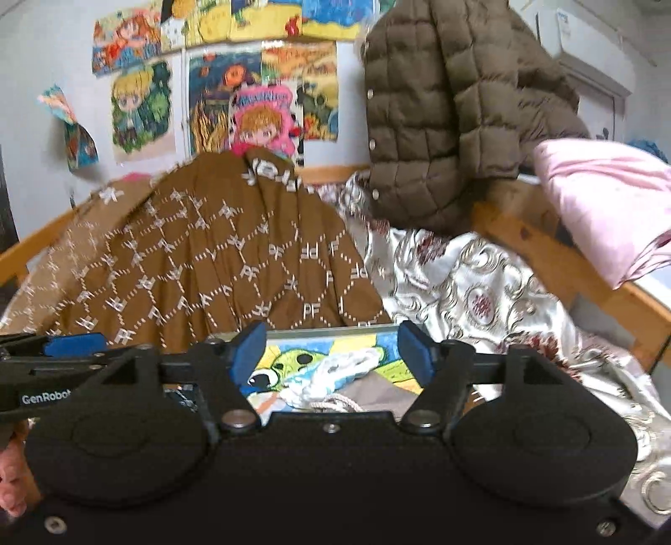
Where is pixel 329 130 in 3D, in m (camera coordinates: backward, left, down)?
(-1.005, 0.033, -0.493)

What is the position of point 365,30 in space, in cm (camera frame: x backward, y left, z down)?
(-88.8, -9.4, -88.1)

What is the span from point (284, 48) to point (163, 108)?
46.0 cm

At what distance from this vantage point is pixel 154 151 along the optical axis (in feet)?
2.896

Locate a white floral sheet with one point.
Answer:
(482, 302)

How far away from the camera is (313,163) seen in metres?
1.037

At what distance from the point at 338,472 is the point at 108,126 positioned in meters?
1.242

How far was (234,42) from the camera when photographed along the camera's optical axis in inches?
31.98

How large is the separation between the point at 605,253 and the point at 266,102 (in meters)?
1.017

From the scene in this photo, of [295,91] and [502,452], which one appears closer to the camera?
[502,452]

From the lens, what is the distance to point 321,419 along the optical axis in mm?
61

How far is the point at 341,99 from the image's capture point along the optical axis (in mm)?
973

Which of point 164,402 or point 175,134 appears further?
point 175,134

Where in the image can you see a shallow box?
[318, 333]

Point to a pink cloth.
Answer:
[607,201]

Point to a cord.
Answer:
(341, 400)

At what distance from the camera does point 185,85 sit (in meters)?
0.830

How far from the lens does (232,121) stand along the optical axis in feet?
3.016

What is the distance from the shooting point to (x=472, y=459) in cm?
4.6

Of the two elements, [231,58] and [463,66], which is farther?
[231,58]

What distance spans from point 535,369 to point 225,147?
107.1 centimetres
